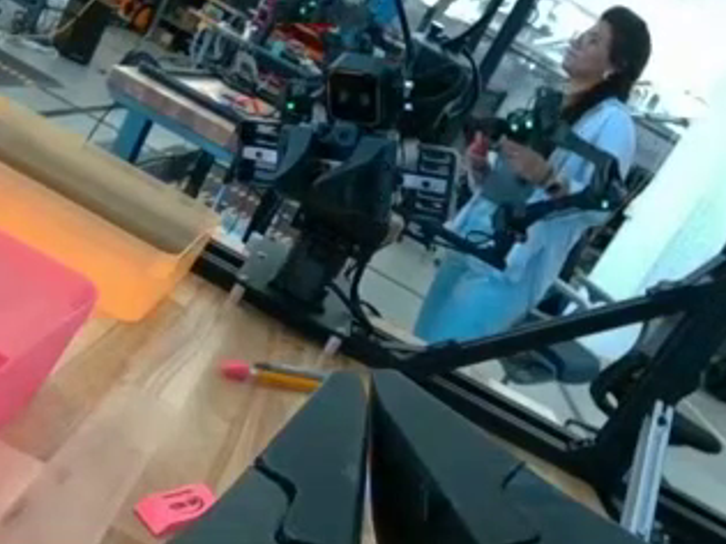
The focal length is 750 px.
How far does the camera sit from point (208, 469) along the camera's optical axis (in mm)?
448

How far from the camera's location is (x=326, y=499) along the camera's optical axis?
2.63 inches

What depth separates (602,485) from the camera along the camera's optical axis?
77.8 cm

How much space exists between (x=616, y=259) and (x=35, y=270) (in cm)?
418.0

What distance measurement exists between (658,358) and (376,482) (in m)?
0.738

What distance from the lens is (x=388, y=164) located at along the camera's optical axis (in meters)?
0.609

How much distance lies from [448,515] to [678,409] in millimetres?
845

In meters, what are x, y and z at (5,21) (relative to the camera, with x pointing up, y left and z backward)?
(1.540, 2.202, -4.440)

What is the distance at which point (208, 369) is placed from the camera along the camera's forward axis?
561 mm

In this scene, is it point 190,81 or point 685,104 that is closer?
point 190,81

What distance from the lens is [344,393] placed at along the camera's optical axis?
96 millimetres

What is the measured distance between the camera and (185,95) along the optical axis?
1.847m

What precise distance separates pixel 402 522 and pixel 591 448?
0.751 metres

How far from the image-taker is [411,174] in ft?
2.052

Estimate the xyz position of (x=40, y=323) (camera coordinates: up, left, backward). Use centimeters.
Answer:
(-3.1, 19.4, -43.4)

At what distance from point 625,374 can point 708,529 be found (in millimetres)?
172

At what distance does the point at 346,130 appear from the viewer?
612mm

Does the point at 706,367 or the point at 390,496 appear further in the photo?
the point at 706,367

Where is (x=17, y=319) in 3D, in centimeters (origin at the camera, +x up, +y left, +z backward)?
(-2.9, 20.8, -43.5)

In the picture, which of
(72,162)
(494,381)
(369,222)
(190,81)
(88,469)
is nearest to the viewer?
(88,469)

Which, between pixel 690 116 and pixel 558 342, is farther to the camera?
pixel 690 116

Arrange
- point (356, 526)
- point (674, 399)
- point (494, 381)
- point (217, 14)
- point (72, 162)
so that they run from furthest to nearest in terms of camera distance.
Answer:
point (217, 14)
point (494, 381)
point (674, 399)
point (72, 162)
point (356, 526)

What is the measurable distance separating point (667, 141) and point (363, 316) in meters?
4.172
